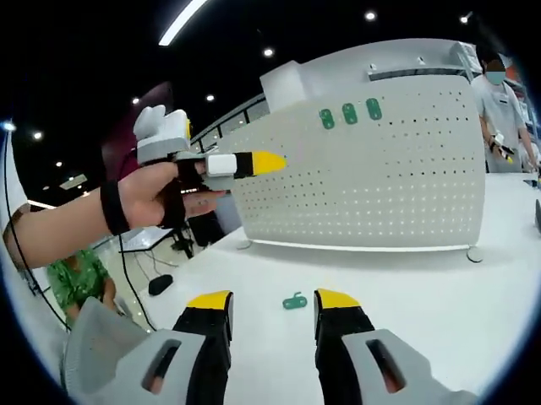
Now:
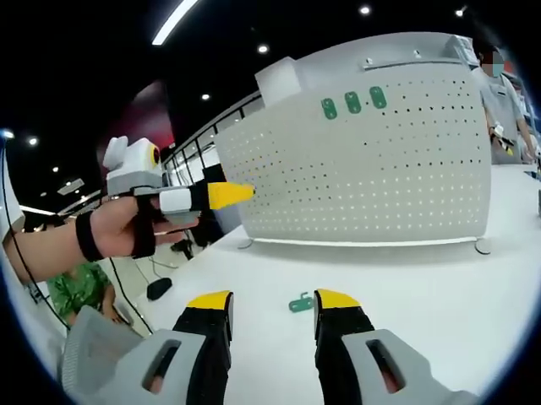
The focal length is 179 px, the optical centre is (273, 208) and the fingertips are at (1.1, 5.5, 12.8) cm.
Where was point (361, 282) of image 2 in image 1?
[355, 284]
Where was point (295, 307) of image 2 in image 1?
[288, 305]
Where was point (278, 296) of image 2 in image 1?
[275, 296]
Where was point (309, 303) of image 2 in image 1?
[301, 301]
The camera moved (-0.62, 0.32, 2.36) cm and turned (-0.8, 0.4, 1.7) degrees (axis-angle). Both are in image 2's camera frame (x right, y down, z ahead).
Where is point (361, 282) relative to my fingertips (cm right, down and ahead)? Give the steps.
Match in image 1: (355, 284)
Lens distortion: too large to triangulate
Depth ≈ 28.1 cm
Right of the camera ≈ 16.2 cm
Down from the camera ≈ 13.6 cm
From the fingertips = (right, down, depth) - fingertips = (16.2, 13.6, 28.1) - (1.1, 5.5, 12.8) = (15.1, 8.1, 15.3) cm
Between the fingers? no
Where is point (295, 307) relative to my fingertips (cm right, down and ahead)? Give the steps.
Match in image 1: (288, 305)
Lens distortion: too large to triangulate
Depth ≈ 26.6 cm
Right of the camera ≈ 3.7 cm
Down from the camera ≈ 16.6 cm
From the fingertips = (right, down, depth) - fingertips = (3.7, 16.6, 26.6) - (1.1, 5.5, 12.8) = (2.6, 11.1, 13.8) cm
Between the fingers? no
